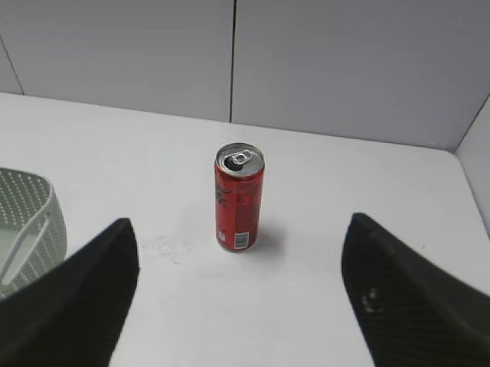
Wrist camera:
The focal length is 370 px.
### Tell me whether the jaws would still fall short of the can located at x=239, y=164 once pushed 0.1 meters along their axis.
Yes

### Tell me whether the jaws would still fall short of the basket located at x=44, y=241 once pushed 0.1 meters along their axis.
Yes

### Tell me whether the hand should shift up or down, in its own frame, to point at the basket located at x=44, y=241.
Down

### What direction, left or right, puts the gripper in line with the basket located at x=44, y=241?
Left

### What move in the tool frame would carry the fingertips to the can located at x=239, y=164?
Right 0.001 meters / down 0.085 meters / forward 0.264 meters

